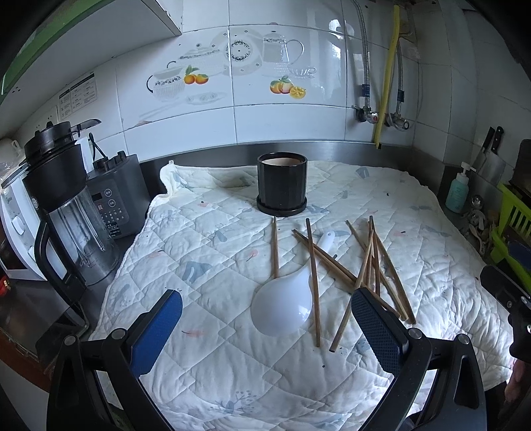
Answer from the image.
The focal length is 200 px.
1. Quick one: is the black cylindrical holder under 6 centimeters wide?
No
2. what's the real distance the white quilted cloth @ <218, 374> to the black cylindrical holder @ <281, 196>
Roughly 32.5 centimeters
